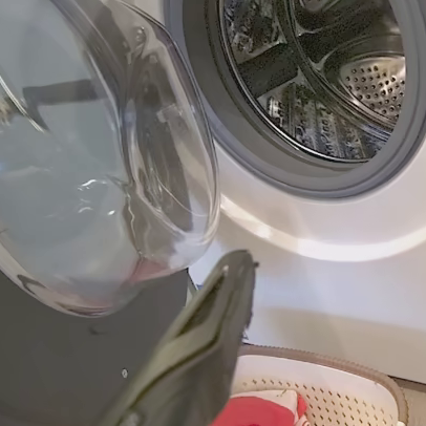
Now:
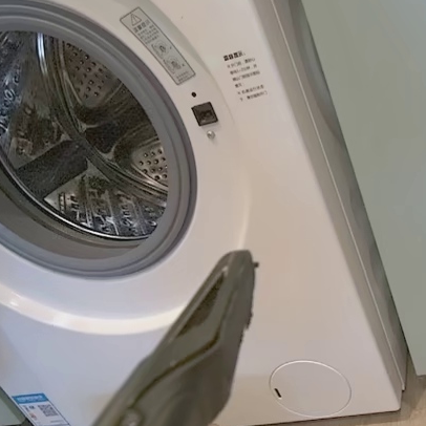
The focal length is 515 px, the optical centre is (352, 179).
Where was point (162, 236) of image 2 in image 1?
[378, 167]
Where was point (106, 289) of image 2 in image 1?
[304, 206]
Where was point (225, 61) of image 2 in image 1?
out of view
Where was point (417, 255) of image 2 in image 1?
out of view
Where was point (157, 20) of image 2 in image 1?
out of view
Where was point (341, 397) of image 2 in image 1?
out of view
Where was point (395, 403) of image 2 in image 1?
out of view
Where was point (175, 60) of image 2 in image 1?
out of view
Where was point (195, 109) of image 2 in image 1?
out of view
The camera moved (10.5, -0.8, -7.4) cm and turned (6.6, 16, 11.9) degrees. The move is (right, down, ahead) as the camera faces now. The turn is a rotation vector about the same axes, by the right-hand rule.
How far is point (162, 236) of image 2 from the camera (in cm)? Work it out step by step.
In image 1: (378, 167)
Lens distortion: small
Corrected for the turn = (378, 167) rotated by (-6.6, -16, -11.9) degrees = (236, 237)
Parallax in x = 236 - 162 = 74 px
Pixels from centre = 236 - 352 = -116 px
Depth = (focal length × move right - pixels from centre × move ahead) / parallax = (515 × 10.5 - (-116) × (-7.4)) / 74 = (5407.5 - 858.4) / 74 = 4549.1 / 74 = 61.5 cm
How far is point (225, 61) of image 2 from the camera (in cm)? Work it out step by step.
In image 1: out of view, so can't triangulate
Estimated depth ≈ 48.9 cm
